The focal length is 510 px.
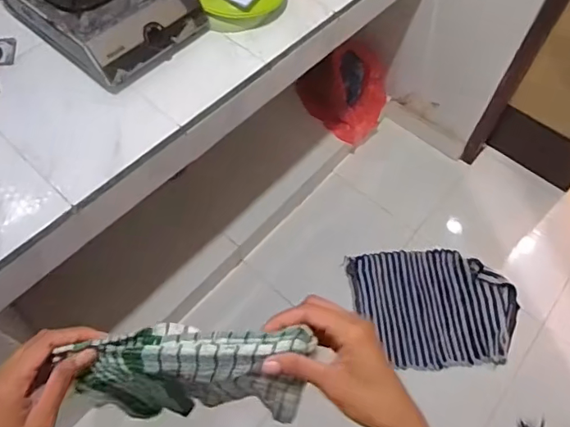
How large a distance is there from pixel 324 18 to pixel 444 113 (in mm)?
833

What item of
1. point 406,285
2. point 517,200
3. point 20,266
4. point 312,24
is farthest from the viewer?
point 517,200

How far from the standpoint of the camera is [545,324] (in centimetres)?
158.4

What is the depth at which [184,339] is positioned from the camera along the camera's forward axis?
46.8 cm

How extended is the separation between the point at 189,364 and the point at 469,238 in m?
1.425

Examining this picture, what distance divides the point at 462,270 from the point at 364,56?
81.5cm

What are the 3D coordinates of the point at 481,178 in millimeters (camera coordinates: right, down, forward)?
(761, -143, 1938)

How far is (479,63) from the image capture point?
5.183 feet

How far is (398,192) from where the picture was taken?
5.953 feet

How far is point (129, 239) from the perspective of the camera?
150.2 cm

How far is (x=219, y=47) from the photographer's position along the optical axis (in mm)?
1071

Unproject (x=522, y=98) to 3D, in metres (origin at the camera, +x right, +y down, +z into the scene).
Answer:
(1.108, -0.540, 2.281)

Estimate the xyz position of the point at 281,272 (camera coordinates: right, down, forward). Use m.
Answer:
(-0.008, 0.181, 1.685)

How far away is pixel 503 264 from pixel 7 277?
1.440 metres

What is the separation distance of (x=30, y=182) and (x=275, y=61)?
1.752 ft

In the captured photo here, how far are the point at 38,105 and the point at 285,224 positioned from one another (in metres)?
0.932

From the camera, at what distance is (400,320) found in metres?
1.645

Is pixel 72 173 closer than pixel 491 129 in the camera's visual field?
Yes

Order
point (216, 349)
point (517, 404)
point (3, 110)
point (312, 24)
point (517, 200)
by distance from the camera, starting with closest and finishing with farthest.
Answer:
point (216, 349) → point (3, 110) → point (312, 24) → point (517, 404) → point (517, 200)

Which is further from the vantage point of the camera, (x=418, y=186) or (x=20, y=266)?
(x=418, y=186)

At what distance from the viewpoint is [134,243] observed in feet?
4.983

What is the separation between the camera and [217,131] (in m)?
1.062
